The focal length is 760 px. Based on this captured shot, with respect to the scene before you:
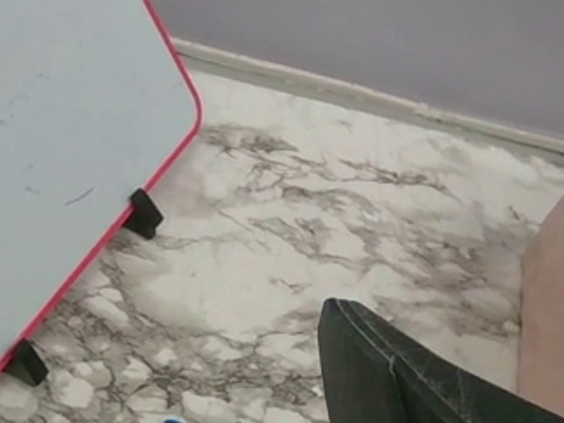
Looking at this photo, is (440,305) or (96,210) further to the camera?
(440,305)

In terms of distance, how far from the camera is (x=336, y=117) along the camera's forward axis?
736mm

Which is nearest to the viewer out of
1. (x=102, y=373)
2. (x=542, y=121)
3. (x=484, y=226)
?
(x=102, y=373)

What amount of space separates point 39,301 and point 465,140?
1.514 feet

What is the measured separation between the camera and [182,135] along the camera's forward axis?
608mm

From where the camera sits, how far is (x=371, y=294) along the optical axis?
618 millimetres

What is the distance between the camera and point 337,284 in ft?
2.017

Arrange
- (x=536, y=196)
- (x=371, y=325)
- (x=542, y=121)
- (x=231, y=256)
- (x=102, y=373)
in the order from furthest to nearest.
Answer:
(x=542, y=121), (x=536, y=196), (x=231, y=256), (x=102, y=373), (x=371, y=325)

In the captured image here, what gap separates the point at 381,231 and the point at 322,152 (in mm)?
93

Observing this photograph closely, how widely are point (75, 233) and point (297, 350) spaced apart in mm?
184

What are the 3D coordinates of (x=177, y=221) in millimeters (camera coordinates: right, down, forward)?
(-86, 8, 602)

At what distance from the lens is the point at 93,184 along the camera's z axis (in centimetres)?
52.7

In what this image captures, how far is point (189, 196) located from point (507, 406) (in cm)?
53.6

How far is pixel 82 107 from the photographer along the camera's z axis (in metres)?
0.522

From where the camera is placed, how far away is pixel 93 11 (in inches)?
20.87

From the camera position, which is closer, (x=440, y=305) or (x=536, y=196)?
(x=440, y=305)

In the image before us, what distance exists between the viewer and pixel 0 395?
47.0 centimetres

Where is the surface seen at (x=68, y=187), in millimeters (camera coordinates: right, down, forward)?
(-148, -16, 508)

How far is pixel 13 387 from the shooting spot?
0.476 m

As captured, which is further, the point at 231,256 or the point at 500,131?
the point at 500,131

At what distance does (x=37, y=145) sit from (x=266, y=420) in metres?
0.243

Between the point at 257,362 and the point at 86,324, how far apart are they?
126 millimetres

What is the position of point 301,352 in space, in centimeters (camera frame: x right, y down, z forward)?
(1.2, 10.4, 56.4)
